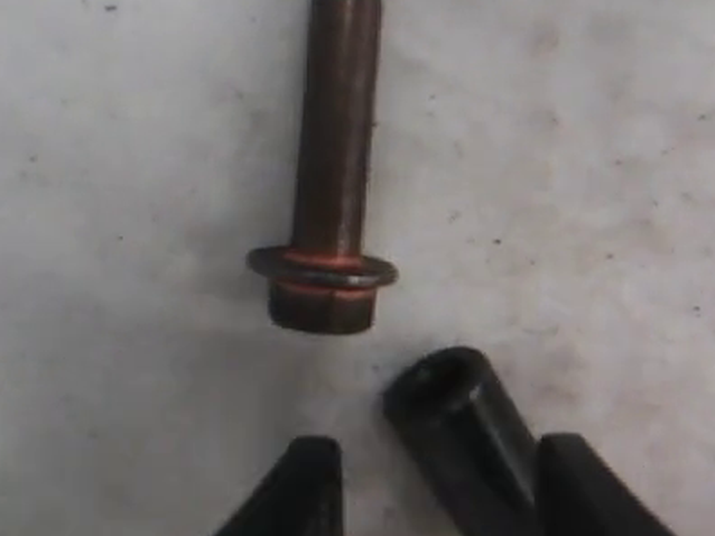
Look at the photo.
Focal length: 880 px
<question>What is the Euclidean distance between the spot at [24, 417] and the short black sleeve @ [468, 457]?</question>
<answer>6.0 cm</answer>
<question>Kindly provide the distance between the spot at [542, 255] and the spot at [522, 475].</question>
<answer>3.3 cm</answer>
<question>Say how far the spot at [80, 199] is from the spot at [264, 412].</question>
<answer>3.9 cm</answer>
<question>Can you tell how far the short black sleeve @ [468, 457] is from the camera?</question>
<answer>12.3 cm</answer>
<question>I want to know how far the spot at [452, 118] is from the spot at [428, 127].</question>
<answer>0.4 cm</answer>
